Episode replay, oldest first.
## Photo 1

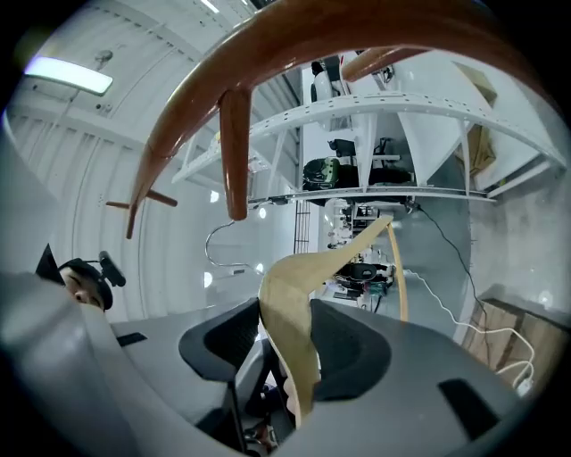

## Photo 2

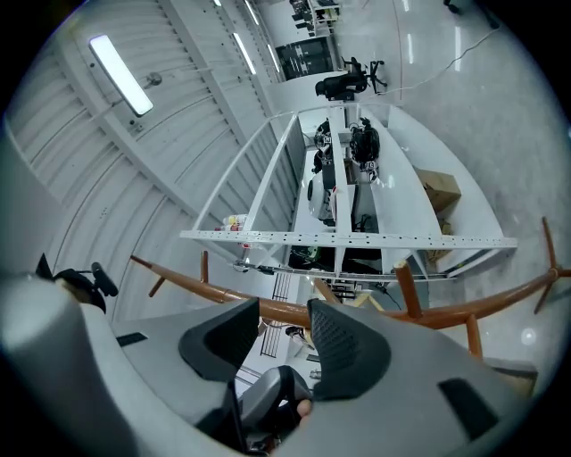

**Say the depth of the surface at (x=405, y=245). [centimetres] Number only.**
36.7

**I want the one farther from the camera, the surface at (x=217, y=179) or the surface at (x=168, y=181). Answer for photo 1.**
surface at (x=168, y=181)

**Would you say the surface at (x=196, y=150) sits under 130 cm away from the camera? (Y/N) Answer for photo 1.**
Y

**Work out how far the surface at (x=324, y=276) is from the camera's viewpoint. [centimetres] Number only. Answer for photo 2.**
93.7

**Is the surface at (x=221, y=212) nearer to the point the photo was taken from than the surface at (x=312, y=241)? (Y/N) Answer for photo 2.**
N

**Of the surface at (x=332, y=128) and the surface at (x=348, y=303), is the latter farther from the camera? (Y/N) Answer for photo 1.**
Y

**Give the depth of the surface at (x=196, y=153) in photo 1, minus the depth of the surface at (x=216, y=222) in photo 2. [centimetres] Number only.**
-31.2

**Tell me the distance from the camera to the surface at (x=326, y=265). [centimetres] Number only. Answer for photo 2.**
152.9

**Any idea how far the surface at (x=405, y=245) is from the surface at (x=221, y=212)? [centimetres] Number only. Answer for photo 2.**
112.9

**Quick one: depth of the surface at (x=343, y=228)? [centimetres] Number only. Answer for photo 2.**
47.3

